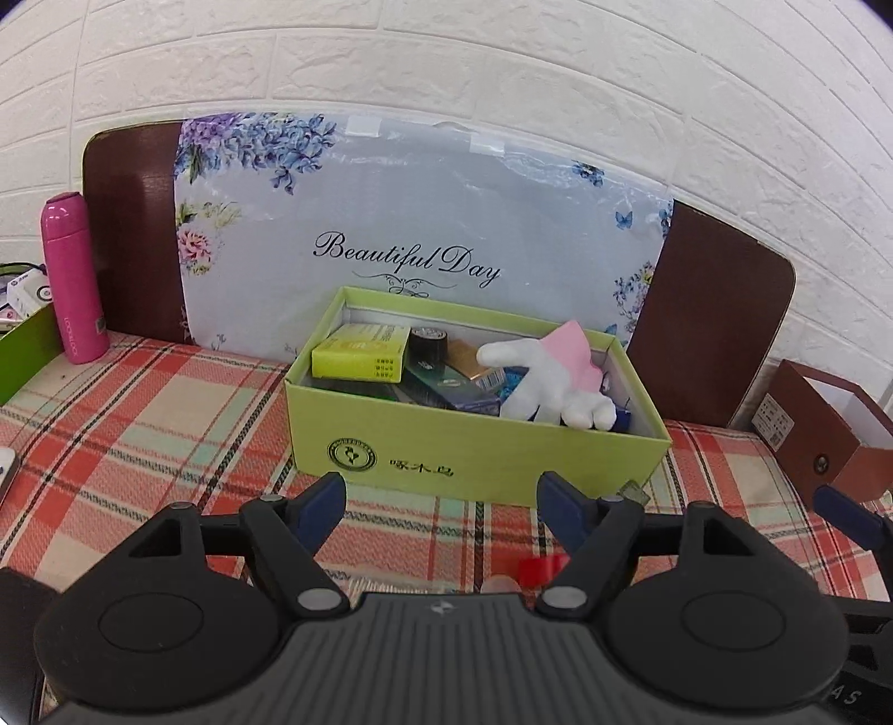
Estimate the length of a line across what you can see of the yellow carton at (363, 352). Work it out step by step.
Actual span: about 6.6 cm
Edge pixels: (314, 349), (404, 355)
Span in the image = sqrt((404 - 314)^2 + (355 - 349)^2) = 90 px
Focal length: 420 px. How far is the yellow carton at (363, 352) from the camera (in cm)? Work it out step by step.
Distance = focal length * actual span / span in the image = 420 * 6.6 / 90 = 30.8 cm
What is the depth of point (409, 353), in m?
0.36
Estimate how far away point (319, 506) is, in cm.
11.1
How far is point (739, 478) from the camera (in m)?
0.37
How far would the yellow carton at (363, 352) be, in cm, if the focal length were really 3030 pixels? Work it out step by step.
Distance = focal length * actual span / span in the image = 3030 * 6.6 / 90 = 222.2 cm
